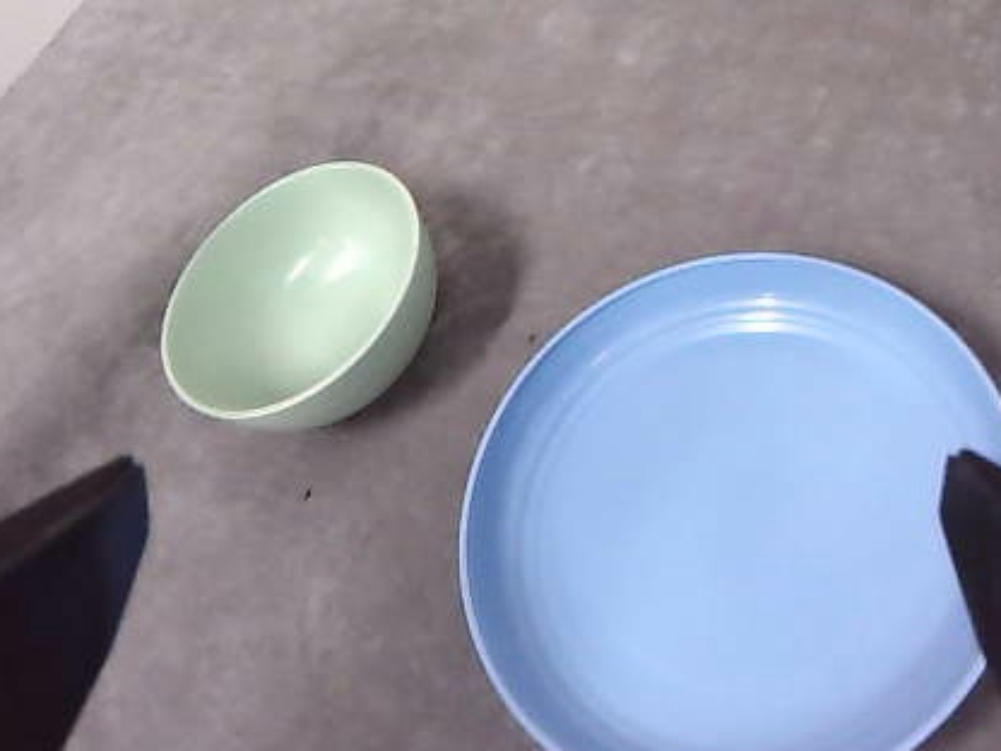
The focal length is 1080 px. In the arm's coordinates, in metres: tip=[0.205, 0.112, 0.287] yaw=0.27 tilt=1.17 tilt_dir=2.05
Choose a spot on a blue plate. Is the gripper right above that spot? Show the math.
Blue plate: pixel (713, 605)
Spot straight below the gripper: below the image
Offset right in the image ~ -0.059 m
Offset up in the image ~ 0.098 m
Image right, in the arm's axes = (cos(yaw), sin(yaw)) = (cos(0.27), sin(0.27)) = (0.964, 0.267)
Image up, in the arm's axes = (-sin(yaw), cos(yaw)) = (-0.267, 0.964)
Move = offset right * image right + offset up * image up = -0.059 * (0.964, 0.267) + 0.098 * (-0.267, 0.964) = (-0.083, 0.079) m
Goal = tip + move = (0.205, 0.112) + (-0.083, 0.079) = (0.122, 0.191) m
Distance to move = sqrt((-0.083)**2 + 0.079**2) = 0.115 m
Lined up (within 0.02 m)? 0.115 >= 0.02, so no
